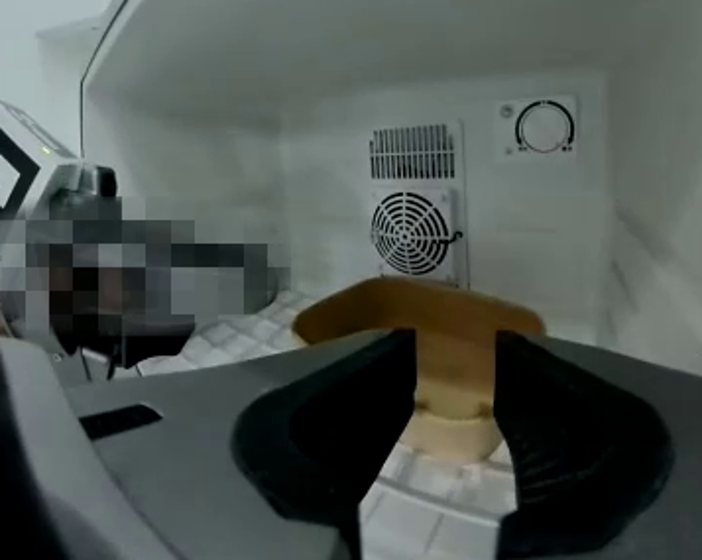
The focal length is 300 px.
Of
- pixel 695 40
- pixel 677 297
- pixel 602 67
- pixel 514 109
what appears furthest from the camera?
pixel 514 109

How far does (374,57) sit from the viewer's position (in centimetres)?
15.8

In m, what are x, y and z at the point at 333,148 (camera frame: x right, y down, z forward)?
(-0.024, -0.134, 0.297)

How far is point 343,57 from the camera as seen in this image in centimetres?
15.9

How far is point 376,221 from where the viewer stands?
0.285m

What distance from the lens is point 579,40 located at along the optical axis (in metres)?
0.092

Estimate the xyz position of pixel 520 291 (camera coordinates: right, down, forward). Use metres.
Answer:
(0.141, 0.017, 0.232)

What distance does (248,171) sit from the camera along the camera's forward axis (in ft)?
1.058

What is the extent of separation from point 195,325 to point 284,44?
0.274 m

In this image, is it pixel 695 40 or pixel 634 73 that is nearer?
pixel 695 40

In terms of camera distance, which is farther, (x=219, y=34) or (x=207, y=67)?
(x=207, y=67)

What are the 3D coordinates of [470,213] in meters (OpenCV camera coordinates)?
(0.099, -0.054, 0.232)

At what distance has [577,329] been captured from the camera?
0.209m

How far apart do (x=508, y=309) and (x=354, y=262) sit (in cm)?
20.4

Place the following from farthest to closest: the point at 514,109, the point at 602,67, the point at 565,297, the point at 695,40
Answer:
the point at 565,297, the point at 514,109, the point at 602,67, the point at 695,40

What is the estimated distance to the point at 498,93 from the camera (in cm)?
17.5

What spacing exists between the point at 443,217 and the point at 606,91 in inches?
6.50

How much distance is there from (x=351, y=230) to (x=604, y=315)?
252 millimetres

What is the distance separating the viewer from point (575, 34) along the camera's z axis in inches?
3.45

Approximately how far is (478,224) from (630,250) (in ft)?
0.425

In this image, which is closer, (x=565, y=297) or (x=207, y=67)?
(x=207, y=67)

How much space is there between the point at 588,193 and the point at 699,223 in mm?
146

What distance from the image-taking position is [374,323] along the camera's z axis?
0.219 m
